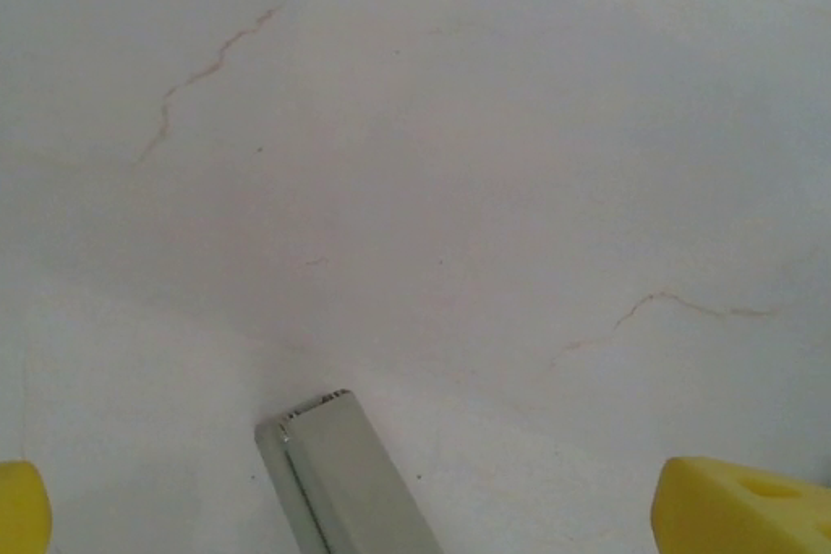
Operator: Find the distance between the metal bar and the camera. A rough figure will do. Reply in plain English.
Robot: I'd estimate 18 cm.
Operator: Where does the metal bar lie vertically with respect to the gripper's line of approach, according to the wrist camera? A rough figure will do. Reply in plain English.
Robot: You need 7 cm down.
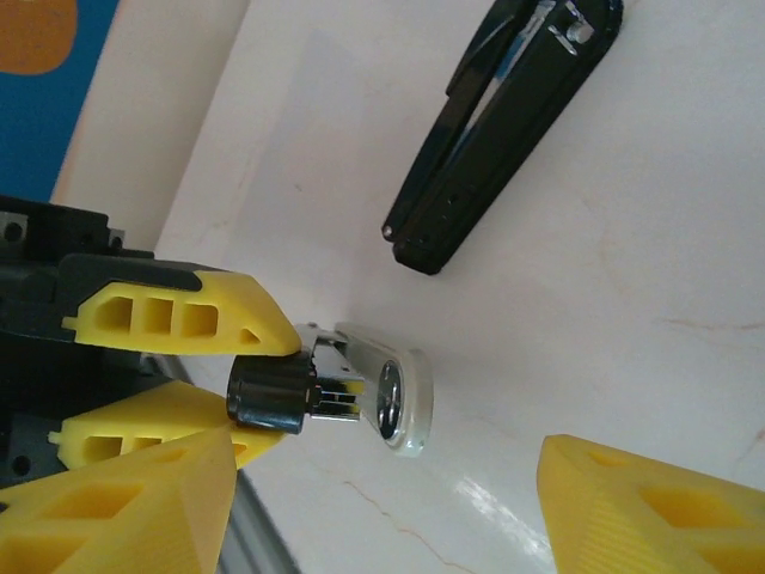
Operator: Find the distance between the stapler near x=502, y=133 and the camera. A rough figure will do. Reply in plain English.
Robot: I'd estimate 22 cm.
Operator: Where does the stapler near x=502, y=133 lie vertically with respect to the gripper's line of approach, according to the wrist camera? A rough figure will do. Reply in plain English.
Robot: You need 4 cm up.
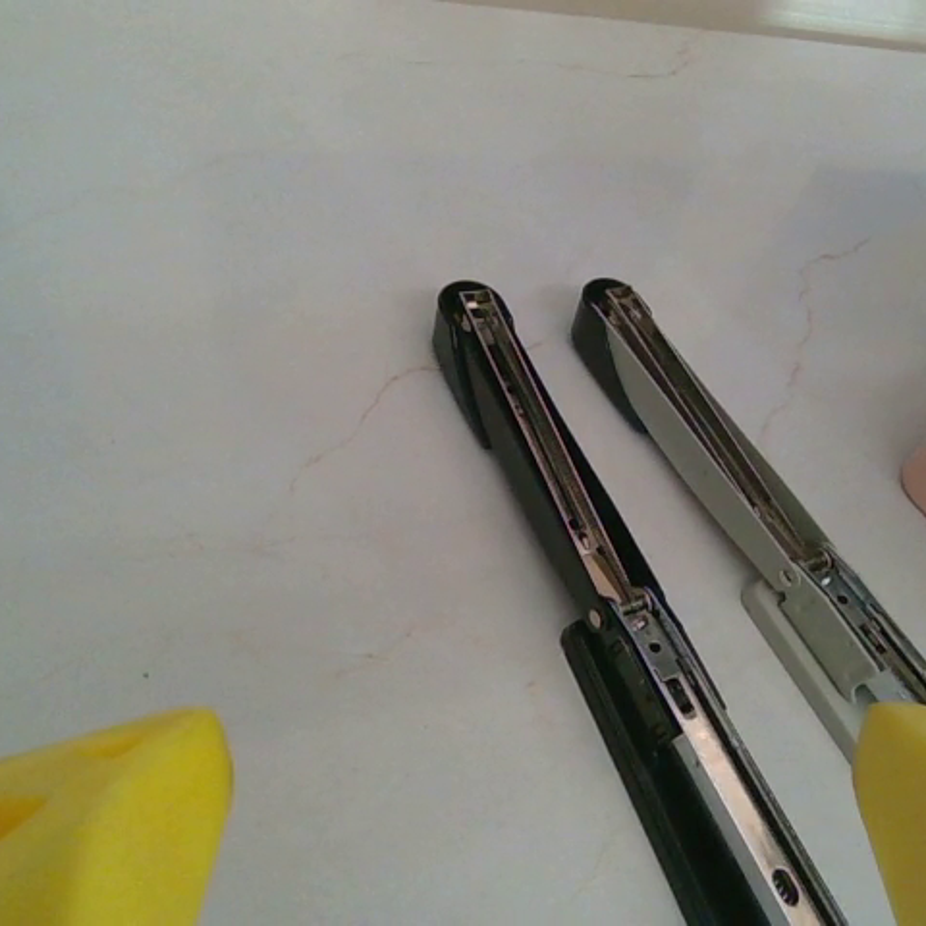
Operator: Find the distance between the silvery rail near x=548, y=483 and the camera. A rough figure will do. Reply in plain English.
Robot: I'd estimate 26 cm.
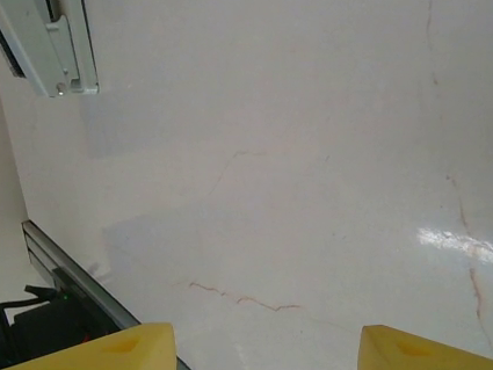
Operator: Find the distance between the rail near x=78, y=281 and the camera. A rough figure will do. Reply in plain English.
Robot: I'd estimate 48 cm.
